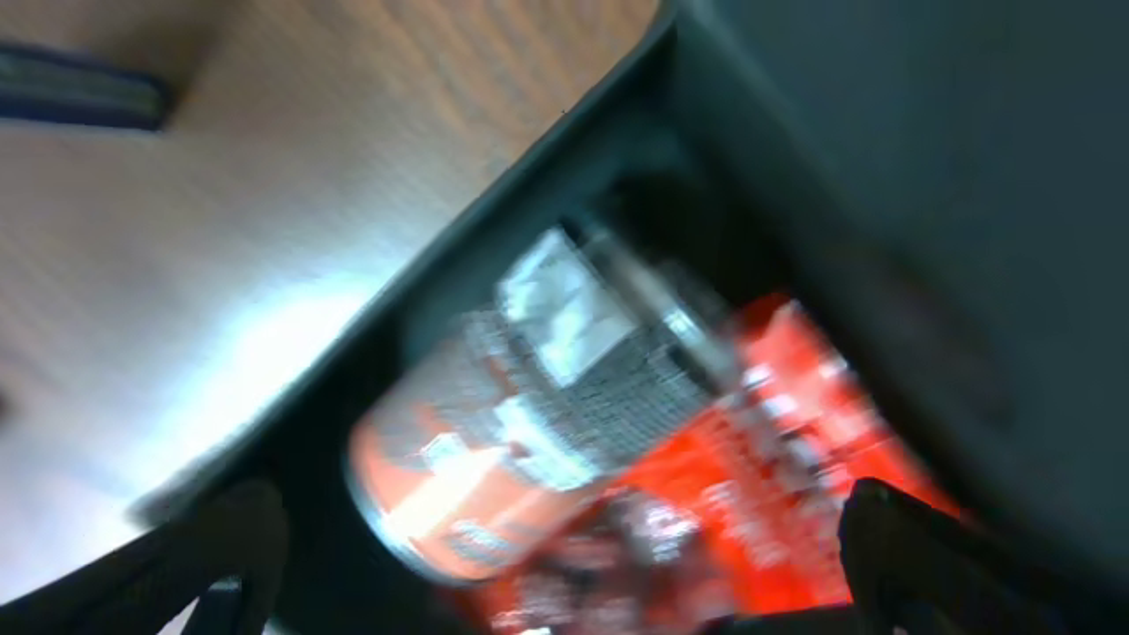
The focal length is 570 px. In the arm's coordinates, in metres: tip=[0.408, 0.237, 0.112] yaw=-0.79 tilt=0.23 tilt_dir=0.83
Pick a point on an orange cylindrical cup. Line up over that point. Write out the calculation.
Orange cylindrical cup: at (512, 424)
Going straight down, the gripper lands at: (562, 408)
Gap right in the picture ≈ -0.013 m
Gap up in the picture ≈ -0.004 m
Picture right, in the arm's axes = (cos(yaw), sin(yaw)) = (cos(-0.79), sin(-0.79)) = (0.704, -0.710)
Picture up, in the arm's axes = (-sin(yaw), cos(yaw)) = (0.710, 0.704)
Move = gap right * picture right + gap up * picture up = -0.013 * (0.704, -0.710) + (-0.004) * (0.710, 0.704) = (-0.012, 0.006) m
Target = tip + move = (0.408, 0.237) + (-0.012, 0.006) = (0.396, 0.243) m
Distance to move = sqrt((-0.012)^2 + 0.006^2) = 0.013 m
Lined up before the move (within 0.02 m)? 0.013 < 0.02, so yes
